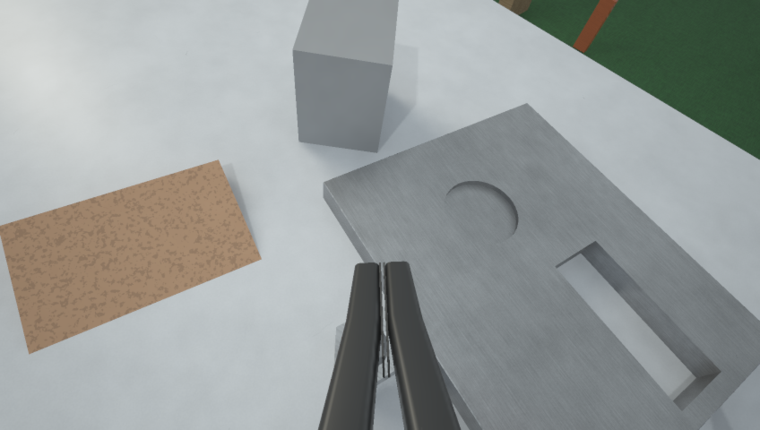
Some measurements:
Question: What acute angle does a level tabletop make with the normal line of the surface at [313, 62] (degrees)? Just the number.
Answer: 0

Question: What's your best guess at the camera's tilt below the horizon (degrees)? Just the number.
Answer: 56

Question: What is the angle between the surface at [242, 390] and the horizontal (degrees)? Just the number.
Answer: 0

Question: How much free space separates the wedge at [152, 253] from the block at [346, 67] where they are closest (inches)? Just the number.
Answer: 2

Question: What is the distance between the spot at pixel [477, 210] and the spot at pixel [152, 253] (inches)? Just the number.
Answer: 8

